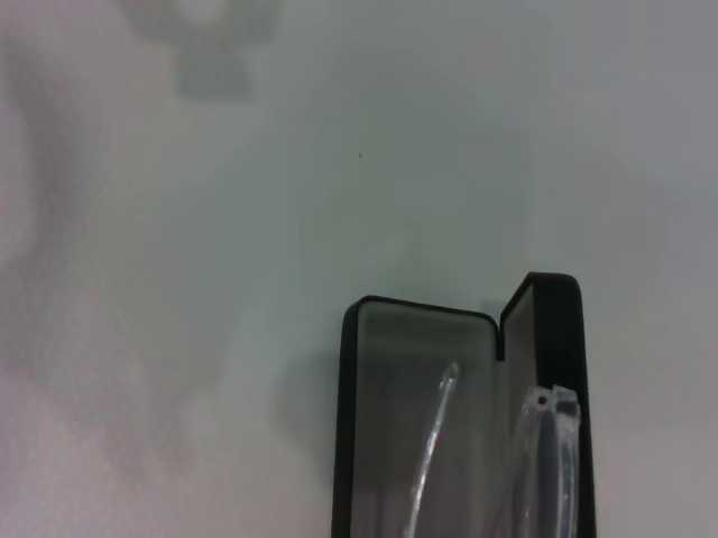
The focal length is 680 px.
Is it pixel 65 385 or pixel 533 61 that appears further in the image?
pixel 533 61

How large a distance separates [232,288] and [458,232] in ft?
0.348

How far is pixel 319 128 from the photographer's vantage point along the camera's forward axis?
0.297 metres

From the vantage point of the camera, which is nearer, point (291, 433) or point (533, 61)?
point (291, 433)

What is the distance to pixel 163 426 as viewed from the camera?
0.244 metres

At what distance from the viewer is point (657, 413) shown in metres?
0.327

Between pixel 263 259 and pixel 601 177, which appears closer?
pixel 263 259

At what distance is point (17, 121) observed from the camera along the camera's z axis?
0.251 metres

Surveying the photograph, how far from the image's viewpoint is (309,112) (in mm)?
297

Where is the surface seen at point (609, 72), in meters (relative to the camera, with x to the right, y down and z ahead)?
(0.133, -0.109, 0.374)

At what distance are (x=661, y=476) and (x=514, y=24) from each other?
9.29 inches

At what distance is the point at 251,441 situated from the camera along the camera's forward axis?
0.836ft

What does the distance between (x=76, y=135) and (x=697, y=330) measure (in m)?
0.302

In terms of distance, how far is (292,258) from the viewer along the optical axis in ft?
0.908

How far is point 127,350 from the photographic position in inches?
9.66

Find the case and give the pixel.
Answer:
(349,426)

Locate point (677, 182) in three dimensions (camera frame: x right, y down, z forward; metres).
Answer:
(0.167, -0.048, 0.369)

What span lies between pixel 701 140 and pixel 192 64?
280 mm
